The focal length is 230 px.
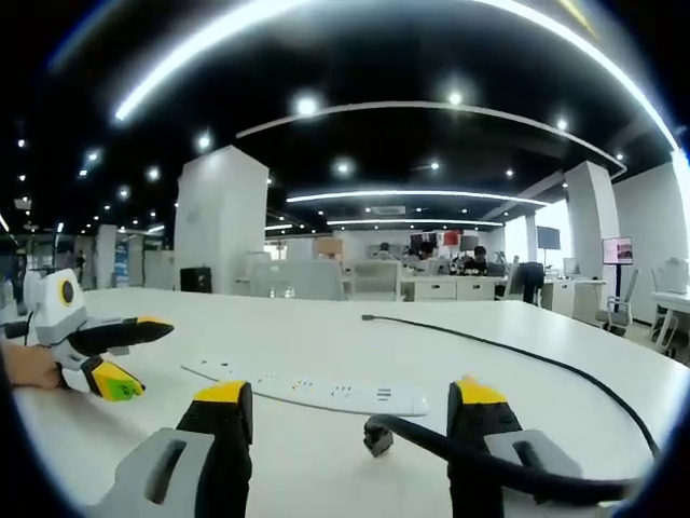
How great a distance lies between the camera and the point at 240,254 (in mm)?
2786

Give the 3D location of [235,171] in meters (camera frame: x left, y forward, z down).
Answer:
(1.480, 2.526, -1.349)

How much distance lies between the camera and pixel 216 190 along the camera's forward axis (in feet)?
7.807

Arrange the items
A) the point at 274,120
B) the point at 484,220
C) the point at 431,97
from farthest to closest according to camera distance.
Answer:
the point at 484,220 → the point at 274,120 → the point at 431,97

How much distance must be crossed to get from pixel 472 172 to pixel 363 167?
2206 mm

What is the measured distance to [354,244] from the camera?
5.452 meters

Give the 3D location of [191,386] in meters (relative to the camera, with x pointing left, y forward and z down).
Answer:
(0.176, 0.189, 0.128)

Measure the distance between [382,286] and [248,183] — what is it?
2.336m

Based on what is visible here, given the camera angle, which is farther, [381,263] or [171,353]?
[381,263]

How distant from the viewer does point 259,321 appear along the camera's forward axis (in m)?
0.508

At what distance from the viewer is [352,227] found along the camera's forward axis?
5428 millimetres

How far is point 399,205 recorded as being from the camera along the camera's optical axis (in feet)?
16.115

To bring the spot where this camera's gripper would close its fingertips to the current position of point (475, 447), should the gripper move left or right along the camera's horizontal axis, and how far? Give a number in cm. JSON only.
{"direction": "right", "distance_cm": 2.7}

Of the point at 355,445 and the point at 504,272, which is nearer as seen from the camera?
the point at 355,445

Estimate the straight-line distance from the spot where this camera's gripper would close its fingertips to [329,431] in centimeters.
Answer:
8.1

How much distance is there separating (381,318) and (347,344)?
0.184 metres

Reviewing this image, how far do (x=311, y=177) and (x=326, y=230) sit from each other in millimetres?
1289

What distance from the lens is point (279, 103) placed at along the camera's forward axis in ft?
7.020

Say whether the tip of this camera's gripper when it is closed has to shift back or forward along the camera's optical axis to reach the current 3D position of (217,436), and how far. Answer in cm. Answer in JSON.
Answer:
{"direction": "back", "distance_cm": 6.9}

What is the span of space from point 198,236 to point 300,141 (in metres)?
2.103

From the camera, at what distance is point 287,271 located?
1.058 metres

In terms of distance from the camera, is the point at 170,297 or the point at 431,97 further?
the point at 431,97

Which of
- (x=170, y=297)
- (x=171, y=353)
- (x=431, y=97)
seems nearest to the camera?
(x=171, y=353)

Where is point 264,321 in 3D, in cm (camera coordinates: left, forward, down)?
(19.7, 50.7, 11.2)

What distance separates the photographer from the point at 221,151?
236.1 centimetres

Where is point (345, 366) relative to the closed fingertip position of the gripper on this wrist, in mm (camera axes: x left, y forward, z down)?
(15, 154, 66)

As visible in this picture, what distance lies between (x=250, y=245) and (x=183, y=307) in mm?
2549
